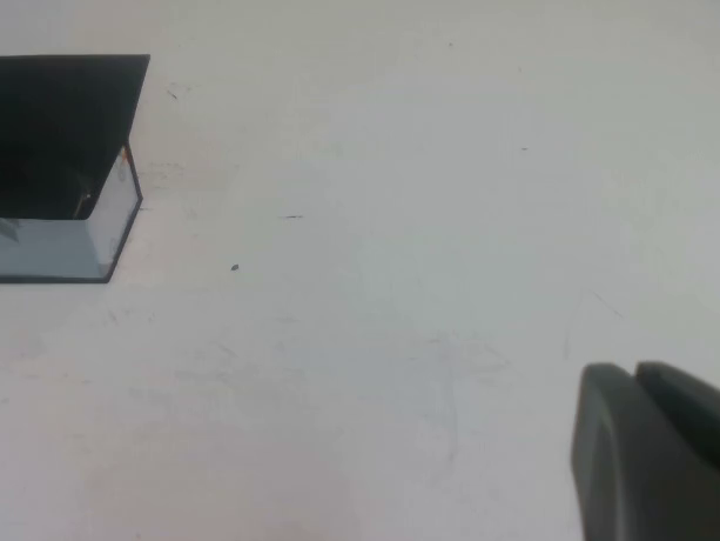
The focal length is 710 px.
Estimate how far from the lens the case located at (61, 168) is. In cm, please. about 35.0 centimetres
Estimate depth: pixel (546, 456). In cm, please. about 27.3 centimetres
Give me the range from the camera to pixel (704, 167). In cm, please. about 42.0 centimetres
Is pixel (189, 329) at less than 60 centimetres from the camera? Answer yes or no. yes
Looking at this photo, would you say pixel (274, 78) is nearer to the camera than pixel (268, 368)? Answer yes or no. no
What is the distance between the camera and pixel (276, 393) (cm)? about 30.1 centimetres
